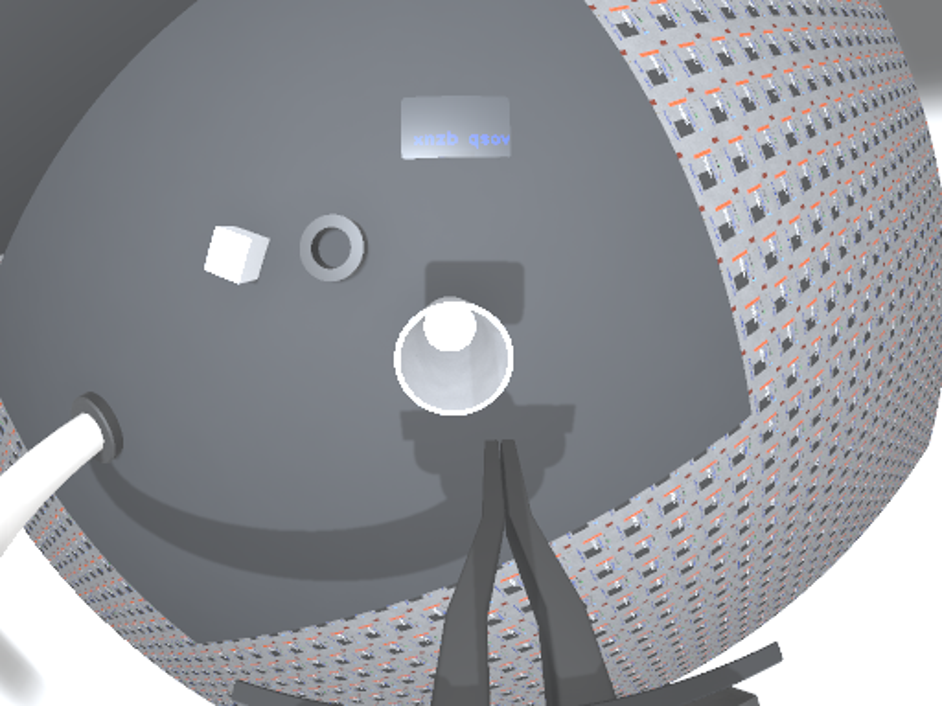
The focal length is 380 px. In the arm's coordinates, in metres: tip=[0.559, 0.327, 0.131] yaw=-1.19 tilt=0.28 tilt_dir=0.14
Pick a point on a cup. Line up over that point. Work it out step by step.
Cup: pixel (453, 357)
Going straight down, the gripper lands at: (464, 331)
Error right in the image ≈ -0.009 m
Error up in the image ≈ -0.018 m
Image right, in the arm's axes = (cos(yaw), sin(yaw)) = (cos(-1.19), sin(-1.19)) = (0.372, -0.928)
Image up, in the arm's axes = (-sin(yaw), cos(yaw)) = (0.928, 0.372)
Move = error right × image right + error up × image up = -0.009 × (0.372, -0.928) + (-0.018) × (0.928, 0.372) = (-0.020, 0.002) m
Goal = tip + move = (0.559, 0.327) + (-0.020, 0.002) = (0.539, 0.329) m
Distance to move = √((-0.020)² + 0.002²) = 0.02010 m
Lined up before the move (within 0.02 m)? 0.02010 ≥ 0.02, so no
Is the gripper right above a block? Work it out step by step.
Block: pixel (236, 254)
Going straight down, the gripper lands at: (464, 331)
Error right in the image ≈ -0.173 m
Error up in the image ≈ 0.075 m
Image right, in the arm's axes = (cos(yaw), sin(yaw)) = (cos(-1.19), sin(-1.19)) = (0.372, -0.928)
Image up, in the arm's axes = (-sin(yaw), cos(yaw)) = (0.928, 0.372)
Move = error right × image right + error up × image up = -0.173 × (0.372, -0.928) + 0.075 × (0.928, 0.372) = (0.005, 0.188) m
Goal = tip + move = (0.559, 0.327) + (0.005, 0.188) = (0.564, 0.515) m
Distance to move = √(0.005² + 0.188²) = 0.188 m
Lined up (within 0.02 m)? 0.188 ≥ 0.02, so no
